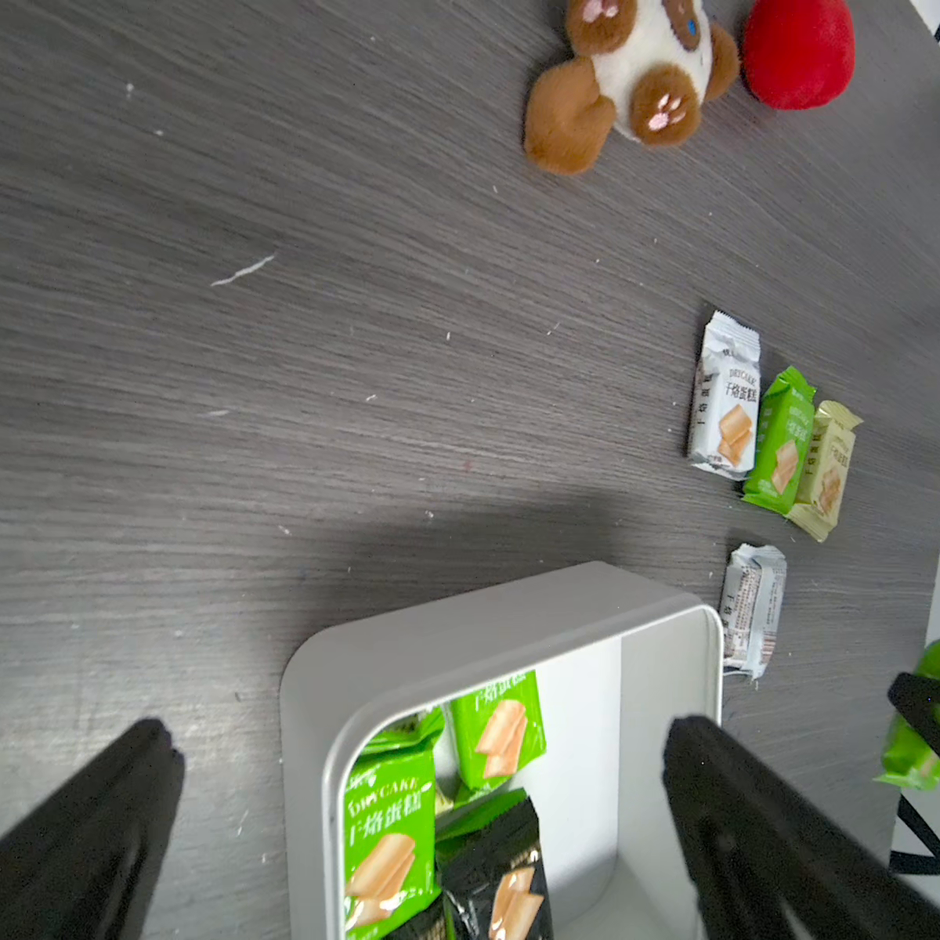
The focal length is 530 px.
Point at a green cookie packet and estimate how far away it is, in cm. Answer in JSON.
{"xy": [786, 409], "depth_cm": 32.6}
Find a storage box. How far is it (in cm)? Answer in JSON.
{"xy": [598, 624], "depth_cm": 20.0}
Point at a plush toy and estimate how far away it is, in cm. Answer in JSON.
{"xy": [656, 60], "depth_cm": 21.8}
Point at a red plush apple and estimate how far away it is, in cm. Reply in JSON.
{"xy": [797, 34], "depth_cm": 27.9}
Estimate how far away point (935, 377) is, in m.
0.481
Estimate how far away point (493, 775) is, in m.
0.217
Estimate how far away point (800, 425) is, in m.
0.338
